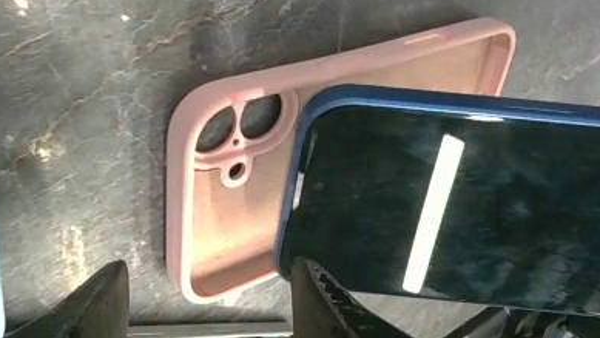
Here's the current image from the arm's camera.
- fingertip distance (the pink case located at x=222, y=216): 4.9 centimeters.
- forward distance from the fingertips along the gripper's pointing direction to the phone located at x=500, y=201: 1.9 centimeters.
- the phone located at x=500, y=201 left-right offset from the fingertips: Right by 7.7 centimeters.
